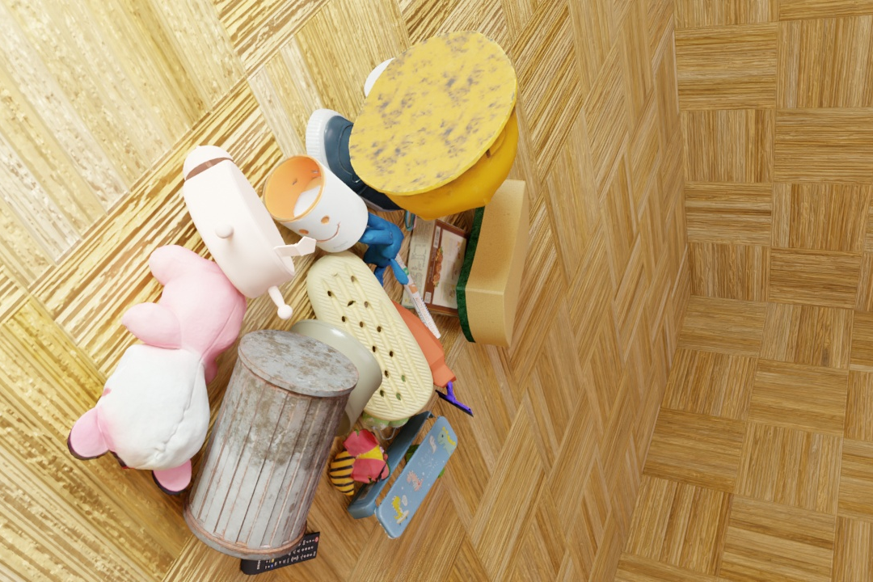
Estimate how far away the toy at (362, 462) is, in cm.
103.9
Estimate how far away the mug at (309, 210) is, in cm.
86.9
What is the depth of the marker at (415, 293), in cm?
110.7
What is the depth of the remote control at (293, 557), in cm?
93.5
